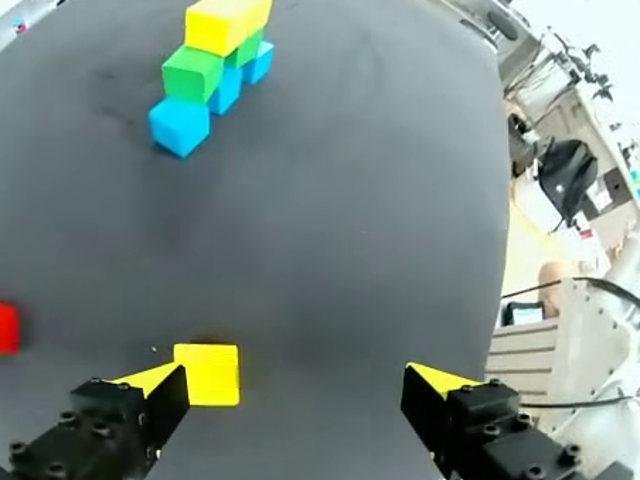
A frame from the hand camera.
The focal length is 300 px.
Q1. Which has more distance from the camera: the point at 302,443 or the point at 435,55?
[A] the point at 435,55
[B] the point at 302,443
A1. A

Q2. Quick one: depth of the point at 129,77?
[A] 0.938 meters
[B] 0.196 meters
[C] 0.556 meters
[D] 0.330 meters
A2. B

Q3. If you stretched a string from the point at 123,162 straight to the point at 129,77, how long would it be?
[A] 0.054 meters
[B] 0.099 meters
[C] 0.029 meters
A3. B

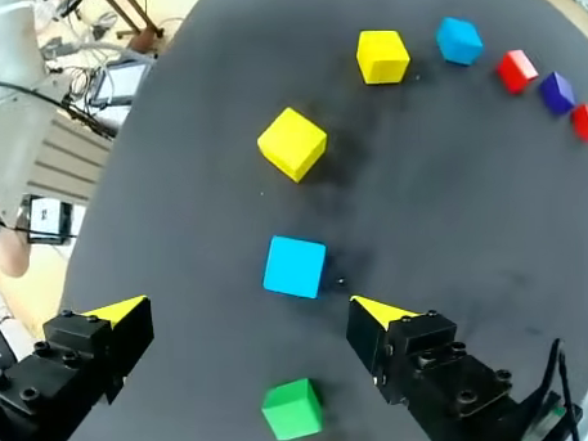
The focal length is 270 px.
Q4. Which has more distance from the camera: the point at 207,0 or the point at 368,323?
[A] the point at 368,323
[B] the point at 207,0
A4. B

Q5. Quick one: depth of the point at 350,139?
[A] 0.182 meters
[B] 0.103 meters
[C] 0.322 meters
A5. A

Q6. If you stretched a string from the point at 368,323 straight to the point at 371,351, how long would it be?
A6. 0.010 meters

